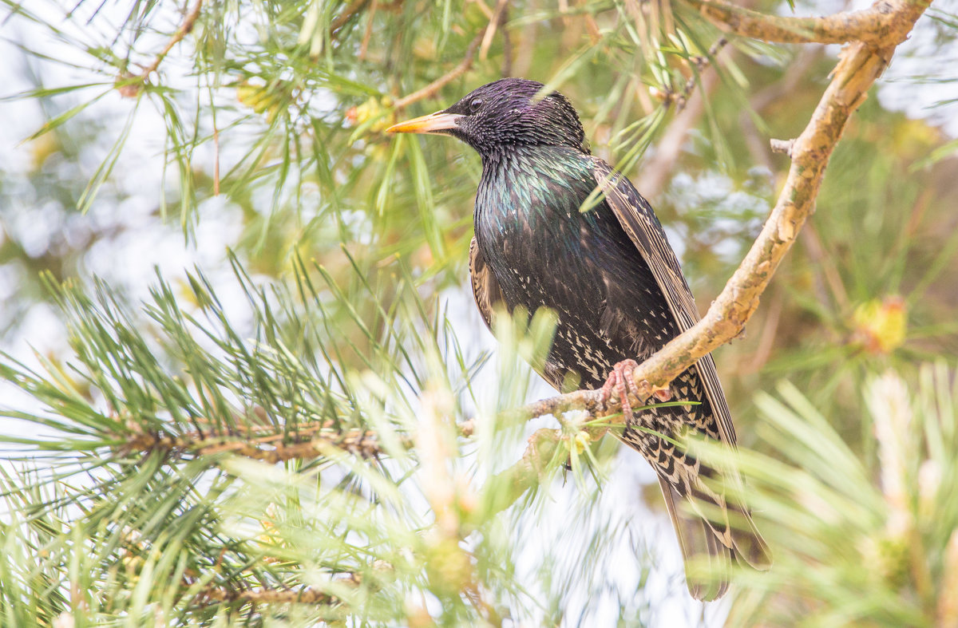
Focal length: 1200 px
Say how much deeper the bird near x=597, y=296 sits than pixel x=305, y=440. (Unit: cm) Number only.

12.2

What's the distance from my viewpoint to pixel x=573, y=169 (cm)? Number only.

41.4

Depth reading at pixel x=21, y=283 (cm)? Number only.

54.5

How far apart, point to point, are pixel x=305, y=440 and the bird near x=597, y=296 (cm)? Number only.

15.0

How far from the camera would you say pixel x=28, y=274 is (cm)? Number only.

54.6

